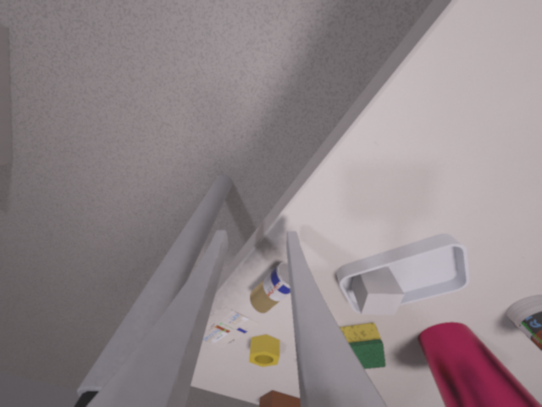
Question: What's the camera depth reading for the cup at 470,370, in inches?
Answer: 7.9 inches

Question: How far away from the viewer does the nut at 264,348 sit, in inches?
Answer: 10.1 inches

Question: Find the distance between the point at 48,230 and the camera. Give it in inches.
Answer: 54.7 inches

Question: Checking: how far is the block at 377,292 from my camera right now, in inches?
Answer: 6.8 inches

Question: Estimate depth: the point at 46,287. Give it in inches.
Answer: 67.4 inches

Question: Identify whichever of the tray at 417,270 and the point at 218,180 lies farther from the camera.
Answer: The point at 218,180

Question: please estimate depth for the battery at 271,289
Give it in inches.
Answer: 7.4 inches

